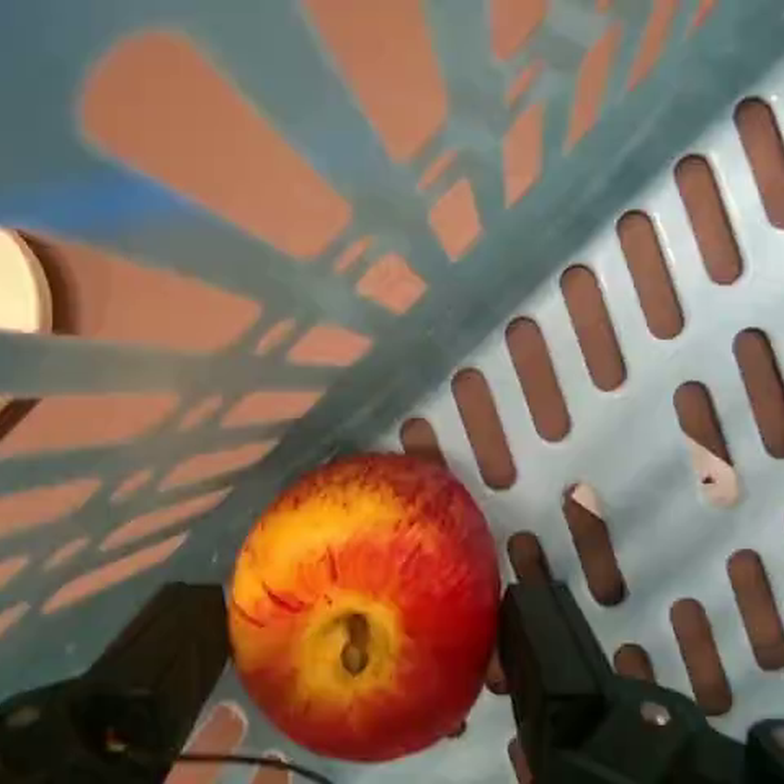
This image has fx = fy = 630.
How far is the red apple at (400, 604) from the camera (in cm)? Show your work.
Physical size ≈ 5.5 cm
Opposite edges: (229, 625), (497, 593)
Size in the image = √((497 - 229)² + (625 - 593)²) = 270 px
Depth = focal length × physical size / size in the image = 630 × 5.5 / 270 = 12.8 cm
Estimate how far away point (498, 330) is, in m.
0.187
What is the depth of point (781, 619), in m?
0.183
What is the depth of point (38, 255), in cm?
20.4
